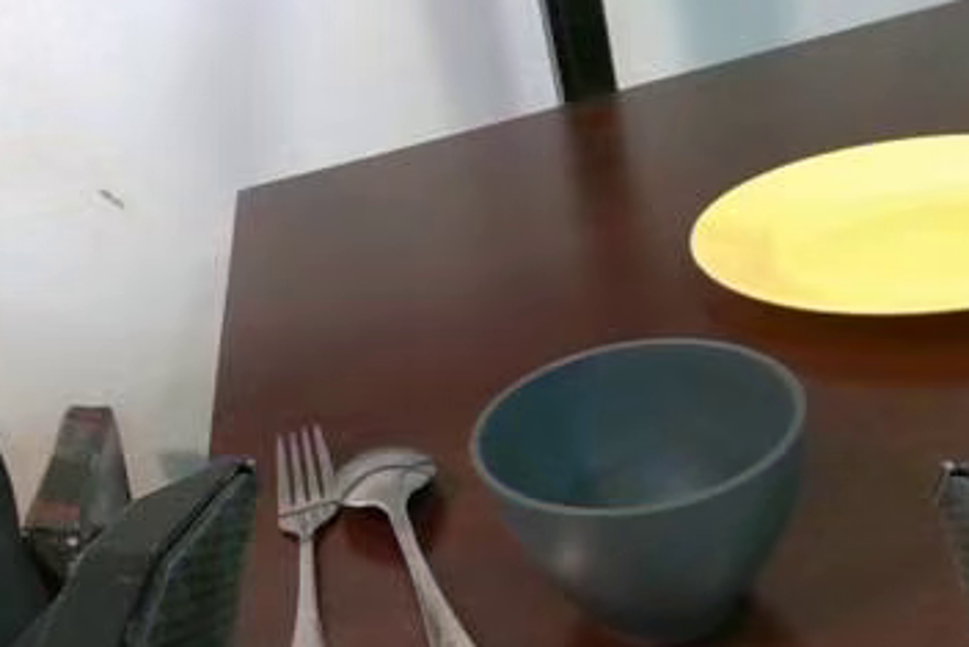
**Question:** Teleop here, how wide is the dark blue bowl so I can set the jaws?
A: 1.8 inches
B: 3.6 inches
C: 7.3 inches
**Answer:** B: 3.6 inches

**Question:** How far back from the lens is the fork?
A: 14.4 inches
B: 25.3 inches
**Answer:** A: 14.4 inches

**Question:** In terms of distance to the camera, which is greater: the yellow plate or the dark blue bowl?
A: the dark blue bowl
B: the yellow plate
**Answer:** B: the yellow plate

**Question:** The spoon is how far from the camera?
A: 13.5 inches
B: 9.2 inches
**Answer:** A: 13.5 inches

